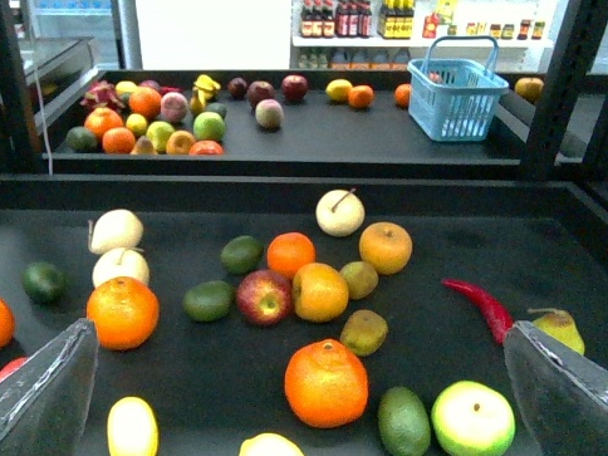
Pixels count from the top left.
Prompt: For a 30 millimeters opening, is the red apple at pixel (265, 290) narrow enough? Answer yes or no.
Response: No

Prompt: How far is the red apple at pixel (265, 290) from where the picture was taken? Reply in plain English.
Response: The range from the camera to the red apple at pixel (265, 290) is 696 millimeters.

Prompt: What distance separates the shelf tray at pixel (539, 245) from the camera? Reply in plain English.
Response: The shelf tray at pixel (539, 245) has a depth from the camera of 884 millimeters.

